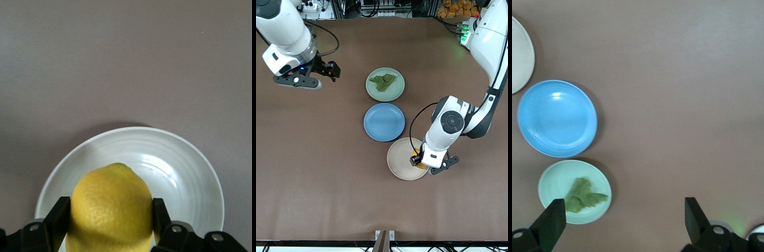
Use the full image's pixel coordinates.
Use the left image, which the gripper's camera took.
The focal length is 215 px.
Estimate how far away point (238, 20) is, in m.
0.25
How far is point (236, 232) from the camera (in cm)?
26.9
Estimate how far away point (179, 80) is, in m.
0.24
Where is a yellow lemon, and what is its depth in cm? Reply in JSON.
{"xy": [111, 210], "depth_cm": 13.3}
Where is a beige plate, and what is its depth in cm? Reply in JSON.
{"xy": [183, 175], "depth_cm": 23.8}
